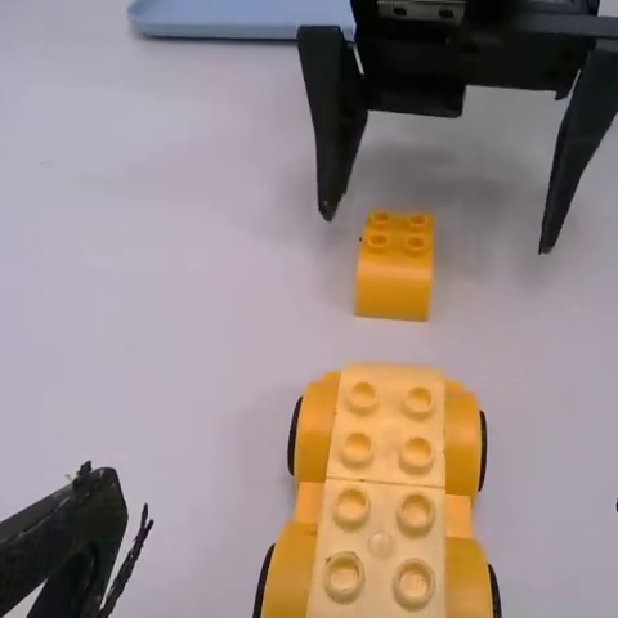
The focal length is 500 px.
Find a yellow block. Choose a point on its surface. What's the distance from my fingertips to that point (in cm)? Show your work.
Where the fingertips would meet: pixel (366, 496), depth: about 9.5 cm
Yellow block: pixel (394, 277), depth: about 21.1 cm
Forward = object depth - fingertip depth = 21.1 - 9.5 = 11.6 cm
Right of the fingertips: about 1.2 cm
Down from the fingertips: about -5.0 cm
Total distance = sqrt(forward^2 + right^2 + down^2) = sqrt(11.6^2 + 1.2^2 + (-5.0)^2) = 12.7 cm
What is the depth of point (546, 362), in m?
0.20
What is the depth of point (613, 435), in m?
0.18
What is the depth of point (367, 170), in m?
0.30
